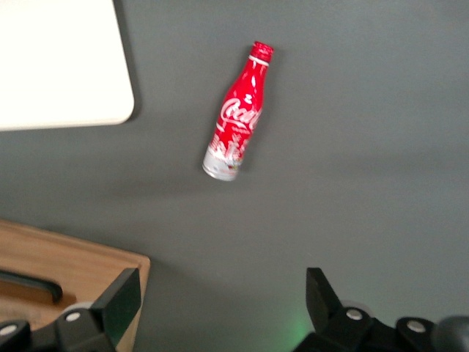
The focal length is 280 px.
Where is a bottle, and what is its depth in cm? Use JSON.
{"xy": [242, 108], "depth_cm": 36.2}
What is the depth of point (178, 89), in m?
0.40
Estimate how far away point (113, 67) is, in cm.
38.8
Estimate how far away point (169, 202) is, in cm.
48.1
